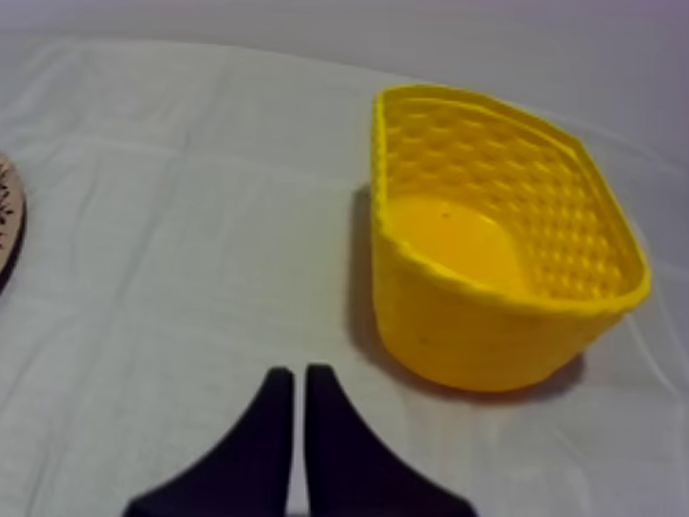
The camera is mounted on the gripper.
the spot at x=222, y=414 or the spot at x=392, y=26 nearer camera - The spot at x=222, y=414.
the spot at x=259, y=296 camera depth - 0.342 metres.
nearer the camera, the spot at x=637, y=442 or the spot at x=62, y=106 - The spot at x=637, y=442.
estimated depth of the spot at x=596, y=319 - 0.258 metres.
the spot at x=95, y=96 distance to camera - 0.469 metres.
